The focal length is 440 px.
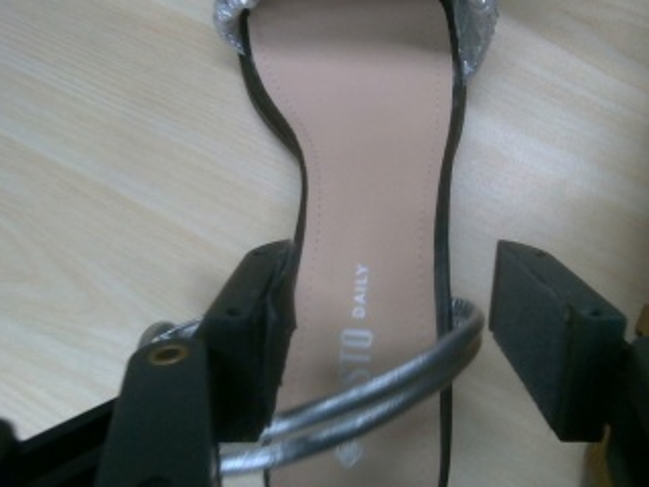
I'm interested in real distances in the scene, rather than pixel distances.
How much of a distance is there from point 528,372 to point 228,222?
0.13 m

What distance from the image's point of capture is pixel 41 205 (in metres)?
0.20

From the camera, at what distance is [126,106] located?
7.57 inches

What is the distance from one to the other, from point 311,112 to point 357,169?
0.03m

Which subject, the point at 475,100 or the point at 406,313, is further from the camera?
the point at 475,100

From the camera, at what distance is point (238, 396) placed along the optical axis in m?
0.08

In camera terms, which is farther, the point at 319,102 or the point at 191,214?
the point at 191,214

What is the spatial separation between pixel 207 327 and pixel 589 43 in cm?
17.6

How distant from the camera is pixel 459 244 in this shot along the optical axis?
16.7cm

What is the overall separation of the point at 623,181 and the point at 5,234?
0.25m

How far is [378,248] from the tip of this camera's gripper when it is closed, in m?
0.04

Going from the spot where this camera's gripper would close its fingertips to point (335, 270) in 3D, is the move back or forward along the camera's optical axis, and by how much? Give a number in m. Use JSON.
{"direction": "forward", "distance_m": 0.039}

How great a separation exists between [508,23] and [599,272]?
103 millimetres

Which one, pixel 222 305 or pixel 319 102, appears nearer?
pixel 222 305

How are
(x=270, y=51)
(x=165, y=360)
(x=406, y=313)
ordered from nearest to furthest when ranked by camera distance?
(x=165, y=360)
(x=406, y=313)
(x=270, y=51)

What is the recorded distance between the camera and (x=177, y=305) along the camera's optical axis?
7.24 inches

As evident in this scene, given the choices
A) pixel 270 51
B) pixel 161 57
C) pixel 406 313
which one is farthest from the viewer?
pixel 161 57

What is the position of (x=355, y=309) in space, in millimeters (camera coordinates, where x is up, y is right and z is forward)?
(-22, 11, 147)

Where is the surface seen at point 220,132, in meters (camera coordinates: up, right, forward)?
(0.046, -0.043, 0.185)

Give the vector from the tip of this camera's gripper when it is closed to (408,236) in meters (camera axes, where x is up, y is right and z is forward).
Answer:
(0.009, 0.012, 0.038)

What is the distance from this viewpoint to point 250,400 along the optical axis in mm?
76

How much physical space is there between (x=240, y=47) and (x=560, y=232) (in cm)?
14.2

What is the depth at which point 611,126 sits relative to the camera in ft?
0.52

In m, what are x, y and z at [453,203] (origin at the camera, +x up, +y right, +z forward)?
(0.015, 0.050, 0.168)

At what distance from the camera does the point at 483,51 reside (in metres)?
0.16

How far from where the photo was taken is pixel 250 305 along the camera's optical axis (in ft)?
0.25

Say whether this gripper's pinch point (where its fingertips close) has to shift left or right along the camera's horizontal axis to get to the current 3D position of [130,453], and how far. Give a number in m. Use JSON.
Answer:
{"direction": "left", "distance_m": 0.038}
